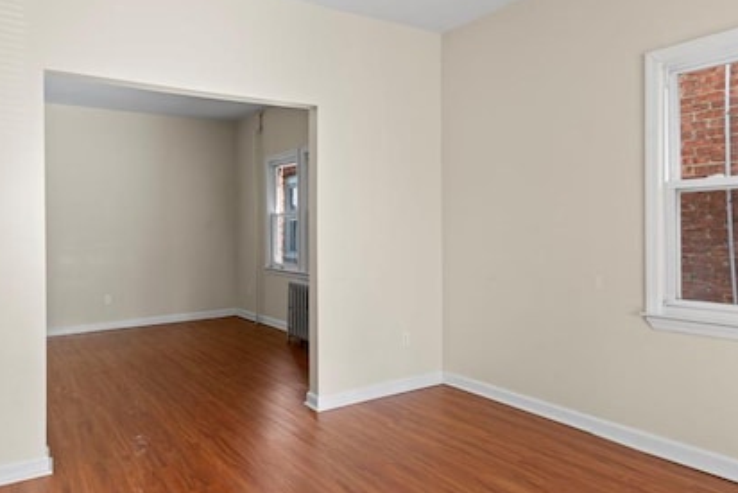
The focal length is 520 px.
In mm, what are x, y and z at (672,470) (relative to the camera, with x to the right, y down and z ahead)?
(1655, 1224, 3009)

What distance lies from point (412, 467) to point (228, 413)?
4.80ft

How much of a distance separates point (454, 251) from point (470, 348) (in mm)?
810

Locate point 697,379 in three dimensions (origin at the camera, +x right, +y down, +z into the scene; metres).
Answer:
(1.81, 0.73, 3.04)

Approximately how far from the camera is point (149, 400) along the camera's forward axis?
3955 mm

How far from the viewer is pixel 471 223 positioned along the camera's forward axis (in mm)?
4320

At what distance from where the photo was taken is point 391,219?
428 cm

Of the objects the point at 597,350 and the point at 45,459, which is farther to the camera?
the point at 597,350

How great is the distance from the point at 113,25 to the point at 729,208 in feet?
12.0

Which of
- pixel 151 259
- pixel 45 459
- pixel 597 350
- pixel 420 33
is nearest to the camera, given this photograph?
pixel 45 459

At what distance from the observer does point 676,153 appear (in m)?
3.17

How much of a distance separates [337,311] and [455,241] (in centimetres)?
122

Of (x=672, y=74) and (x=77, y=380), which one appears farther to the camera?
(x=77, y=380)

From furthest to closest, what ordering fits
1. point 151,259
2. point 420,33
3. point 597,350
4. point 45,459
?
1. point 151,259
2. point 420,33
3. point 597,350
4. point 45,459

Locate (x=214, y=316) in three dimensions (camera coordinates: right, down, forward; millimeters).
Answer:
(-2276, 1012, 7509)

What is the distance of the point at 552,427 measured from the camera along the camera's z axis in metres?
3.62

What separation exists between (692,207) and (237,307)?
6096mm

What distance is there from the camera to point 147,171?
6.90 meters

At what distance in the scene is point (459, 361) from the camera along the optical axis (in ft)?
14.7

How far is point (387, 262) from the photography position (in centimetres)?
427

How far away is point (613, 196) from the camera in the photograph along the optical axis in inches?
133

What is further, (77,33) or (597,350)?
(597,350)

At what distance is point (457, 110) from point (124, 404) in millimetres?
3524
